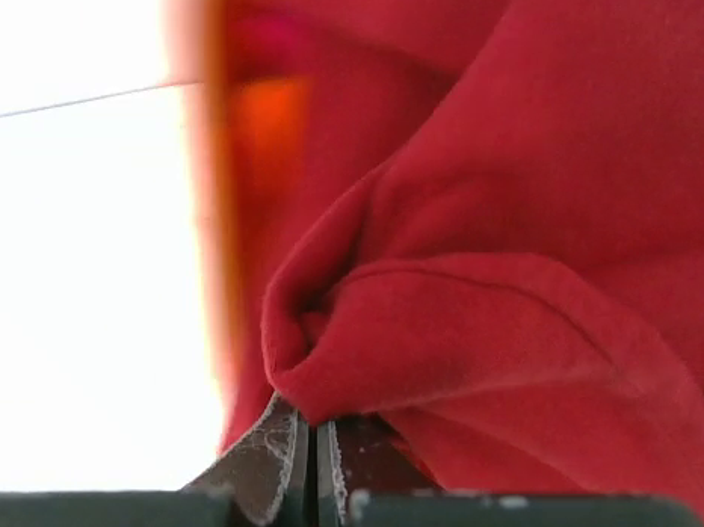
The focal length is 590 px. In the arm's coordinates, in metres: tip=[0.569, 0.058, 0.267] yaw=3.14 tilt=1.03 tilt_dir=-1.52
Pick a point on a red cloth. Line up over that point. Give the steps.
Red cloth: pixel (624, 67)
Going straight down, the gripper lands at: (348, 392)
Error right in the picture ~ 0.092 m
Error up in the picture ~ 0.094 m
Picture right, in the arm's axes = (cos(yaw), sin(yaw)) = (cos(3.14), sin(3.14)) = (-1.000, 0.002)
Picture up, in the arm's axes = (-sin(yaw), cos(yaw)) = (-0.002, -1.000)
Move = error right * picture right + error up * picture up = 0.092 * (-1.000, 0.002) + 0.094 * (-0.002, -1.000) = (-0.092, -0.094) m
Target = tip + move = (0.569, 0.058) + (-0.092, -0.094) = (0.477, -0.036) m
Distance to move = sqrt((-0.092)**2 + (-0.094)**2) = 0.132 m
Already lined up (within 0.02 m)? 0.132 >= 0.02, so no
